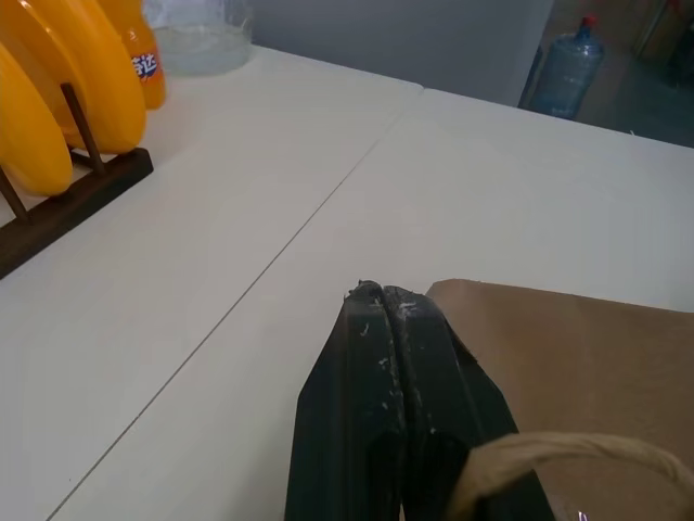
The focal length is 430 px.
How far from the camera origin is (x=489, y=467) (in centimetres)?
6.0

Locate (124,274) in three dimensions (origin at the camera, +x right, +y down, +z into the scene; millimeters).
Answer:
(-155, 7, 295)

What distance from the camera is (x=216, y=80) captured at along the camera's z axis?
0.533m

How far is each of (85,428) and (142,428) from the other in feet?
0.097

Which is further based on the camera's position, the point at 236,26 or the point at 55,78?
the point at 236,26

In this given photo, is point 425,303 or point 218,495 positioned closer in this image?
point 425,303

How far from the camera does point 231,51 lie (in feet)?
1.788

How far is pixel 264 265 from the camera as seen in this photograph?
307 millimetres

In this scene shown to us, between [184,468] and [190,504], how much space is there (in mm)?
17

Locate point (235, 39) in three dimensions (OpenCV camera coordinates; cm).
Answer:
(-14.2, -28.7, 54.1)

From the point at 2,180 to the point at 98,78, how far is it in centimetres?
9.2

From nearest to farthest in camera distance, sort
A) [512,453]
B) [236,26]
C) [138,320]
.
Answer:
[512,453]
[138,320]
[236,26]

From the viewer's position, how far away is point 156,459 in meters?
0.211

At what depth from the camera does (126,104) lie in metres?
0.312

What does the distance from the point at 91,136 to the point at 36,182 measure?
0.059 meters

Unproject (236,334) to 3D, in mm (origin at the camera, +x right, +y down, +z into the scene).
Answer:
(-68, 44, 265)

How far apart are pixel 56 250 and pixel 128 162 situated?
96 mm

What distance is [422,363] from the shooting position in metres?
0.065

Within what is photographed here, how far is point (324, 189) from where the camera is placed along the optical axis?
1.235ft

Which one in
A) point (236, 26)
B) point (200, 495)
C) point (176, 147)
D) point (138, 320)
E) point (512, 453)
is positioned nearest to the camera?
point (512, 453)

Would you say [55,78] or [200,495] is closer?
[200,495]

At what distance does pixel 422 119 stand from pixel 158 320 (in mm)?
357

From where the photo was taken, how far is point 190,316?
0.272 m
